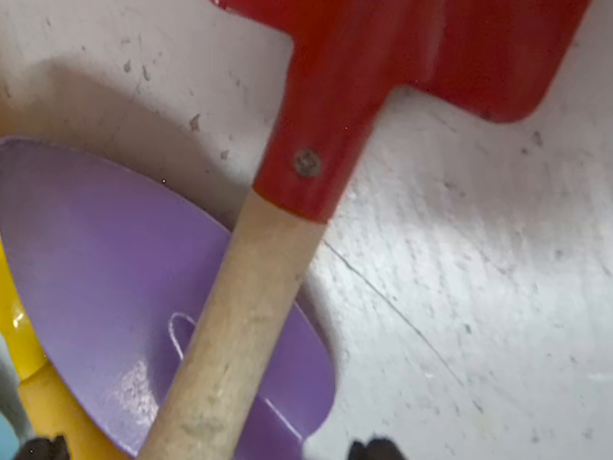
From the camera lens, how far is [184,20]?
130 millimetres

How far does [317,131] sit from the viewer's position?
4.69 inches

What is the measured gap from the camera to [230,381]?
0.440ft

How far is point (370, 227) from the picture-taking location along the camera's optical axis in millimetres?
141

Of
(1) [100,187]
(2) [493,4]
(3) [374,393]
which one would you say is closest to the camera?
(2) [493,4]

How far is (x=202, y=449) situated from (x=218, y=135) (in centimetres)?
6.3

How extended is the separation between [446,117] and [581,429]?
6.9cm

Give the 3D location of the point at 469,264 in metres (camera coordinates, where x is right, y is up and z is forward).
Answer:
(0.033, -0.006, 0.139)

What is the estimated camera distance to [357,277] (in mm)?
147

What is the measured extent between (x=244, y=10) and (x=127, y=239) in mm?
57

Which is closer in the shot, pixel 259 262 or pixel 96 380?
pixel 259 262

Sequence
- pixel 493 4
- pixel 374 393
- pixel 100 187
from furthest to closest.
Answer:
pixel 374 393 → pixel 100 187 → pixel 493 4

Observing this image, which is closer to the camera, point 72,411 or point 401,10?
point 401,10

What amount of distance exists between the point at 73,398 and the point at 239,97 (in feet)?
0.314

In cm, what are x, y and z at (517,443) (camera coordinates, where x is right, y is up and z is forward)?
(4.5, -4.2, 15.4)

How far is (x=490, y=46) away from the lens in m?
0.113

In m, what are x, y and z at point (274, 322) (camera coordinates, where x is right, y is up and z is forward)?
(-0.008, -0.017, 0.132)

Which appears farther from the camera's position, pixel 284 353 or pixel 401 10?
pixel 284 353

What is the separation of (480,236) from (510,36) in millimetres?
40

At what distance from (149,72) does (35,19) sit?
3.2 cm

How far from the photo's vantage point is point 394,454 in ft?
0.317

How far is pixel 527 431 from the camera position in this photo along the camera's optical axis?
0.498 ft

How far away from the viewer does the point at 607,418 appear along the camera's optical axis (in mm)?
145
